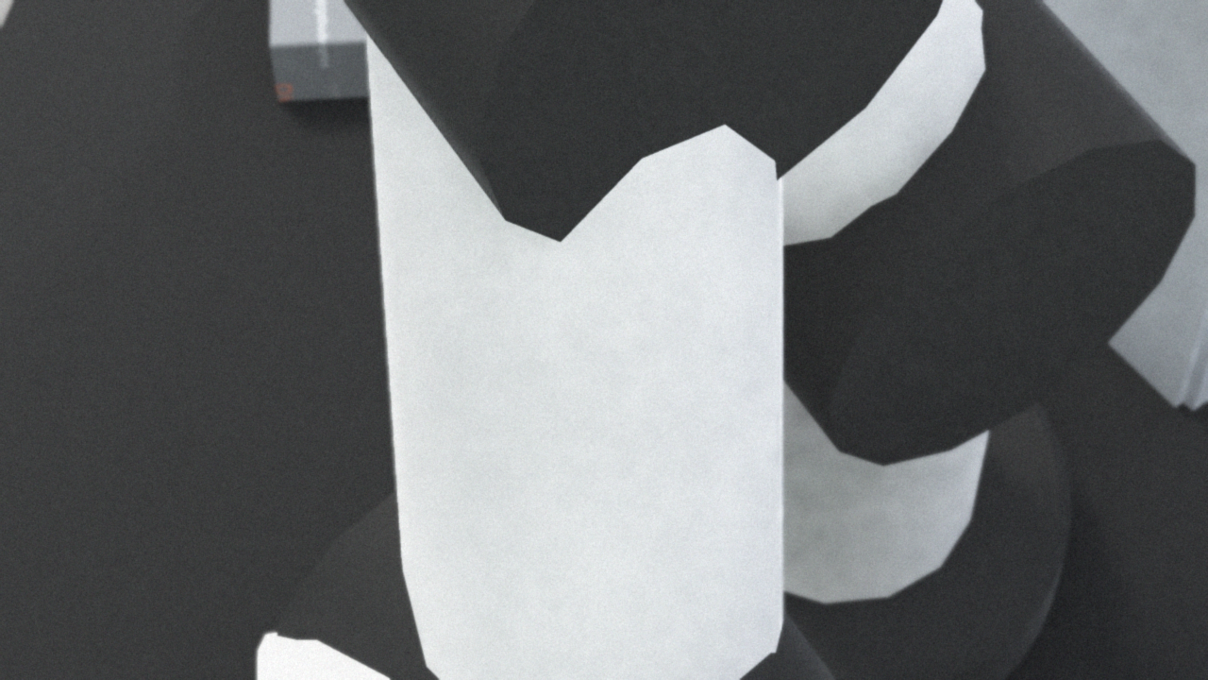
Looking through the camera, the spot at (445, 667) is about 57.3 cm away.
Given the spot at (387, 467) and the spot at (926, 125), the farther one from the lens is the spot at (387, 467).
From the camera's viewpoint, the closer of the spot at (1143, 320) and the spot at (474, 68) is the spot at (474, 68).
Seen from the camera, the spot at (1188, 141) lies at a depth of 77.6 cm.
